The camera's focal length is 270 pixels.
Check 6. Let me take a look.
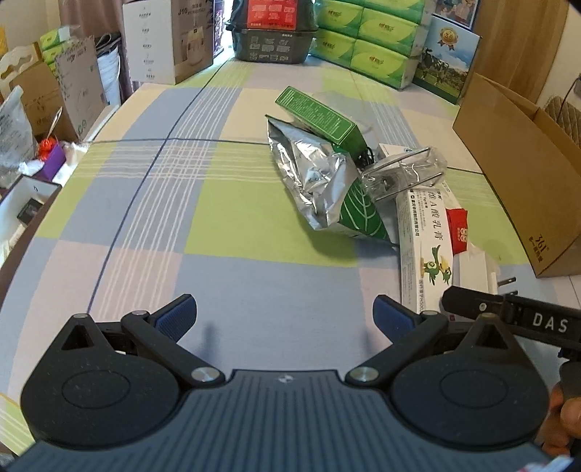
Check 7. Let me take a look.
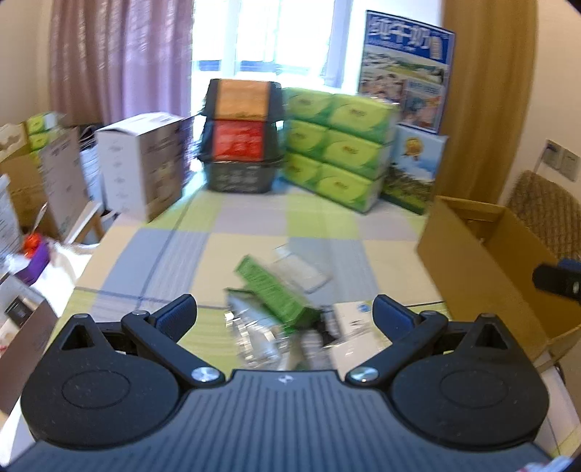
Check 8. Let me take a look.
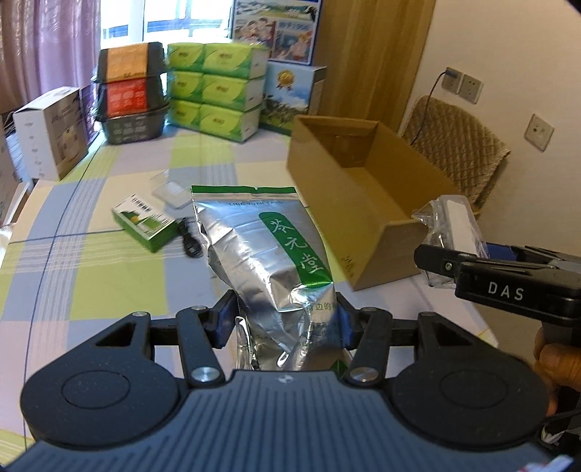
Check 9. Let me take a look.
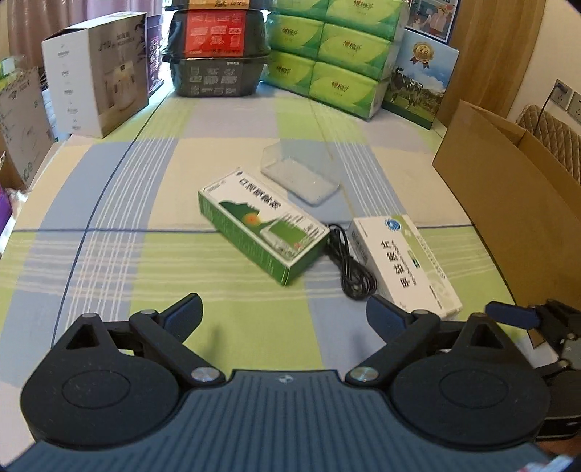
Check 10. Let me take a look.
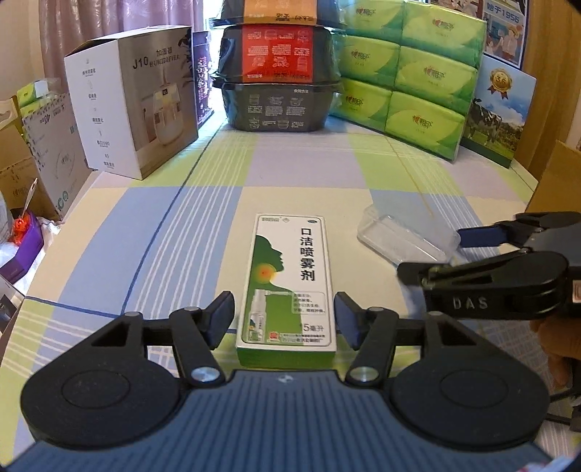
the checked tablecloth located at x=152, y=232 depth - 24 centimetres
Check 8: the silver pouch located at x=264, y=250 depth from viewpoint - 14 centimetres
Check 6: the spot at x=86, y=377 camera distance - 5 centimetres
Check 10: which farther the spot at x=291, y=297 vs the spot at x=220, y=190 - The spot at x=220, y=190
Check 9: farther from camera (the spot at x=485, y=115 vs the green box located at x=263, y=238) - The spot at x=485, y=115
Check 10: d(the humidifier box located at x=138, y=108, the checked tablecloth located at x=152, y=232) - 15 centimetres
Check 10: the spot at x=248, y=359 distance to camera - 14 centimetres
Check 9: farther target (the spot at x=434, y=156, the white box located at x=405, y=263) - The spot at x=434, y=156
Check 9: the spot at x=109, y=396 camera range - 4 centimetres
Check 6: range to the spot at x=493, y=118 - 30 centimetres
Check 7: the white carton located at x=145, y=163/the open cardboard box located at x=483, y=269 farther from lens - The white carton
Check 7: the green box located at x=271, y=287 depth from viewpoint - 33 centimetres
